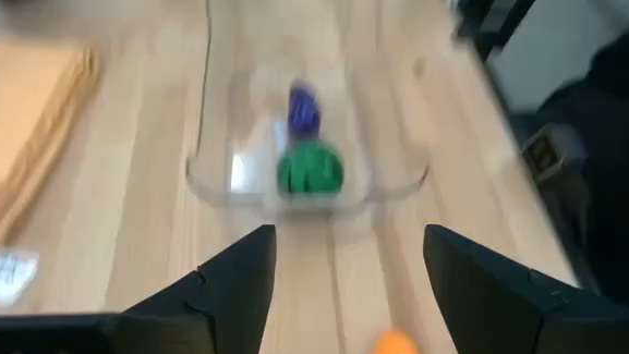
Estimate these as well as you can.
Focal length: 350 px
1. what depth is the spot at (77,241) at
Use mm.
Around 310 millimetres.
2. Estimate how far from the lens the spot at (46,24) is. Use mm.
Around 443 millimetres.
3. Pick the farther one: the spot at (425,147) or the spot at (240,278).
The spot at (425,147).
